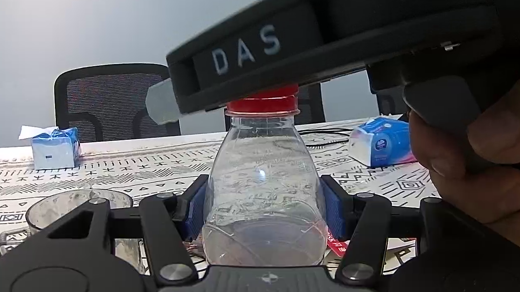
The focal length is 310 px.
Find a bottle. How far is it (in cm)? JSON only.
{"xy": [264, 196], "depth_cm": 11.8}
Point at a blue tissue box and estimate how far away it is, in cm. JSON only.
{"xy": [56, 150], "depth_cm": 57.1}
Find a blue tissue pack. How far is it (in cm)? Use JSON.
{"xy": [380, 142], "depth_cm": 58.0}
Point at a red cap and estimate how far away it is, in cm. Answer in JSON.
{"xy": [271, 103], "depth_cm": 12.5}
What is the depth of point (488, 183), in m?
0.081
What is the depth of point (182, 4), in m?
1.784
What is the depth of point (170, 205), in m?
0.106
